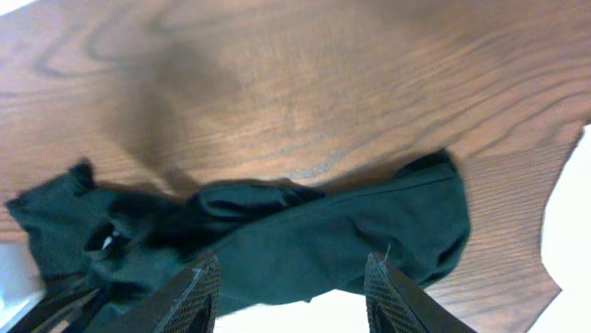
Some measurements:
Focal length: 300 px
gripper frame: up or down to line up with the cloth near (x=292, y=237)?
down

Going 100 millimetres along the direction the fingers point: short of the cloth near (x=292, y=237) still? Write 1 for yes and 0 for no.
1

